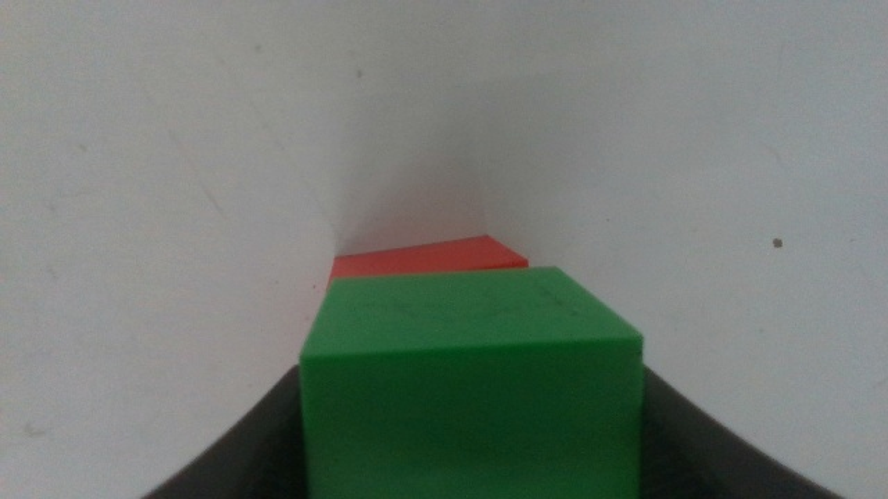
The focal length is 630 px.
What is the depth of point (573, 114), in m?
0.203
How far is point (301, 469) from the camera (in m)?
0.099
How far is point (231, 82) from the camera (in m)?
0.185
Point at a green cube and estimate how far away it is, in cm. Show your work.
Pixel: (469, 369)
Edges: (301, 383), (641, 383)
Apparent size = 641 - 301 = 340 px
True size ≈ 5.5 cm
Distance from the camera = focal length * true size / apparent size = 630 * 5.5 / 340 = 10.2 cm
